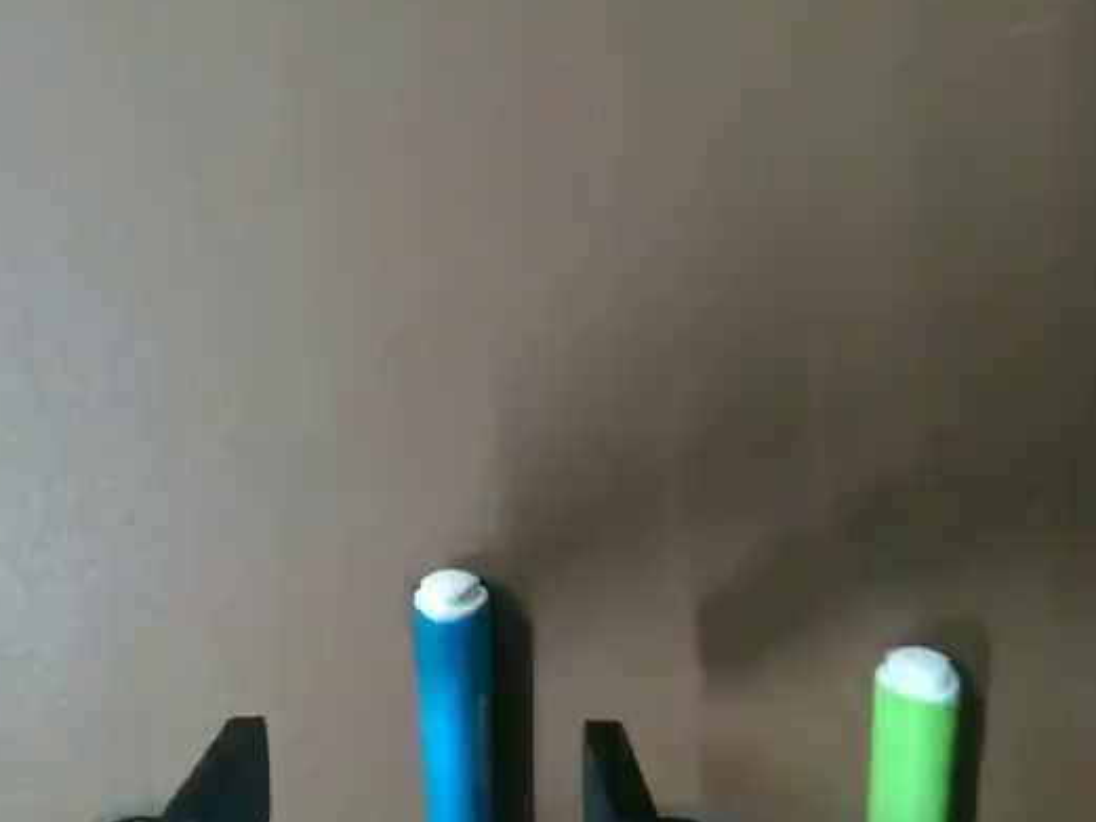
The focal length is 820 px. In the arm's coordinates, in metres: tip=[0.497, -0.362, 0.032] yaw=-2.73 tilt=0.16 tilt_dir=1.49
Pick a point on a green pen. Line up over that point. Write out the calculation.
Green pen: at (914, 776)
Where the gripper would land: (438, 707)
Offset right in the image ≈ 0.098 m
Offset up in the image ≈ -0.013 m
Image right, in the arm's axes = (cos(yaw), sin(yaw)) = (cos(-2.73), sin(-2.73)) = (-0.916, -0.400)
Image up, in the arm's axes = (-sin(yaw), cos(yaw)) = (0.400, -0.916)
Move = offset right × image right + offset up × image up = 0.098 × (-0.916, -0.400) + (-0.013) × (0.400, -0.916) = (-0.095, -0.027) m
Target = tip + move = (0.497, -0.362) + (-0.095, -0.027) = (0.402, -0.389) m
Length of the move = √((-0.095)² + (-0.027)²) = 0.099 m
Already lined up (within 0.02 m)? 0.099 ≥ 0.02, so no
